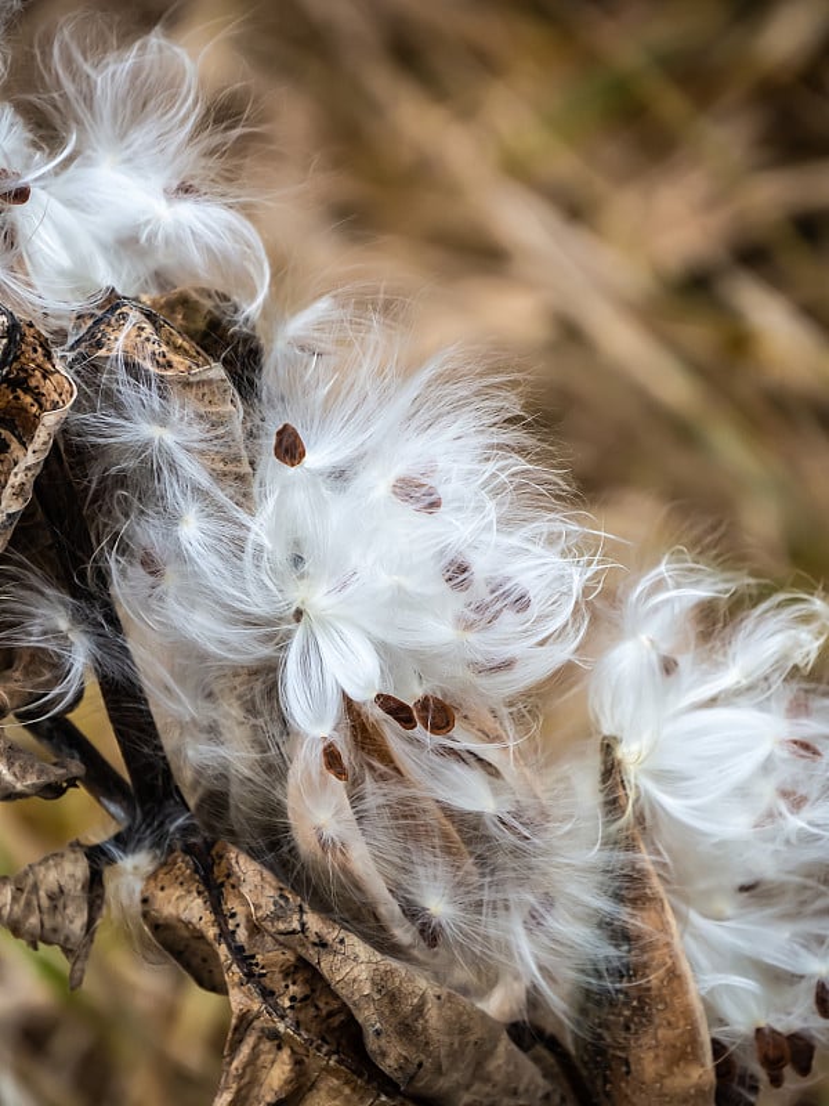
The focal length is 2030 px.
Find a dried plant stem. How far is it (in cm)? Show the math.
Position in the image: (127, 678)
Edges: (50, 451), (158, 816)
Apparent span = √((158 - 50)² + (816 - 451)²) = 381 px
True span ≈ 5.5 cm
Depth = focal length × true span / apparent span = 2030 × 5.5 / 381 = 29.3 cm
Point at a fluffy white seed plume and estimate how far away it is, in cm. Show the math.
Position in the image: (368, 644)
Edges: (125, 340), (567, 1015)
Apparent span = √((567 - 125)² + (1015 - 340)²) = 807 px
True span ≈ 11.6 cm
Depth = focal length × true span / apparent span = 2030 × 11.6 / 807 = 29.2 cm
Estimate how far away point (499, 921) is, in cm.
30.0
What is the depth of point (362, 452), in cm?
30.3
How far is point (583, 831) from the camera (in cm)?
29.9
